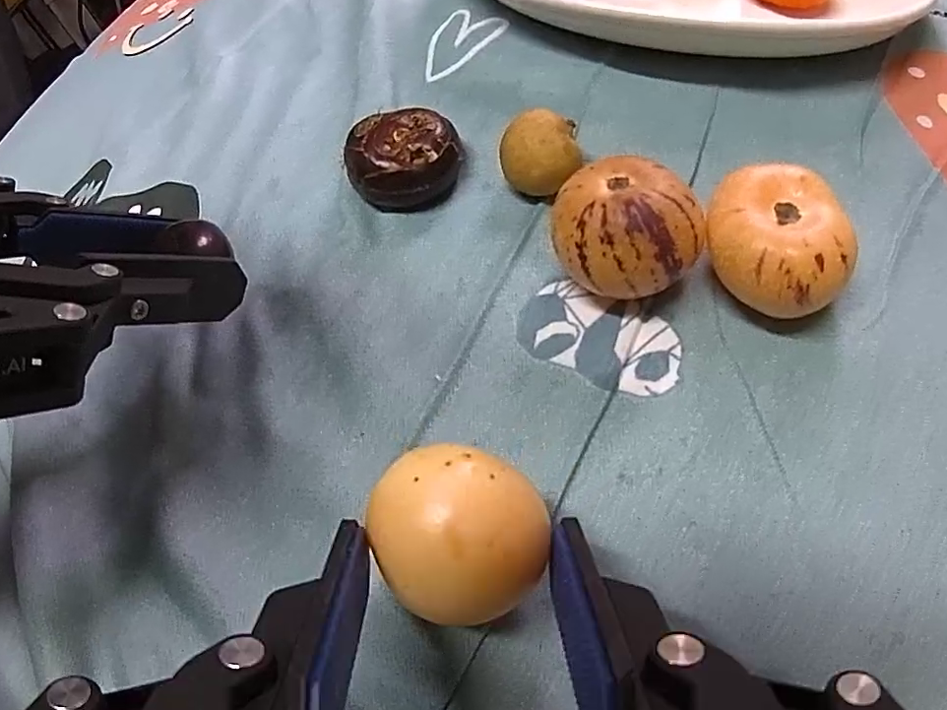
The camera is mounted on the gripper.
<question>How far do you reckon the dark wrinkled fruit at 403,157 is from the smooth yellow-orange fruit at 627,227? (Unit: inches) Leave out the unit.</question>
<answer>3.4</answer>
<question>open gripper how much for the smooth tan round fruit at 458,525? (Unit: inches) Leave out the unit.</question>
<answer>1.4</answer>
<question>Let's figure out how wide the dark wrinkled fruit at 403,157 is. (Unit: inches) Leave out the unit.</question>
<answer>1.6</answer>
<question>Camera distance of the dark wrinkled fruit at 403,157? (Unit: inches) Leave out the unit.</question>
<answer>7.6</answer>
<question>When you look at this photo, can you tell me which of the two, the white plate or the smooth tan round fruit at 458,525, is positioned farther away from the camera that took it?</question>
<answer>white plate</answer>
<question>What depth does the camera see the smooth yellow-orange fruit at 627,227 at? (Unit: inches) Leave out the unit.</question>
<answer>5.6</answer>
